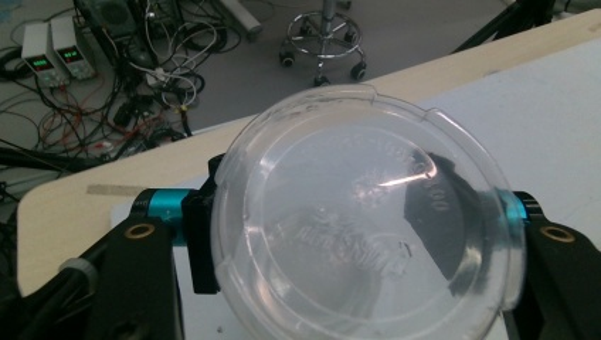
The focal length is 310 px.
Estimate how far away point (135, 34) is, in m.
1.180
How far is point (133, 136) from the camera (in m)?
1.175
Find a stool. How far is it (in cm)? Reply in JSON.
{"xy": [323, 33], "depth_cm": 124.9}
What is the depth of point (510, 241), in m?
0.068
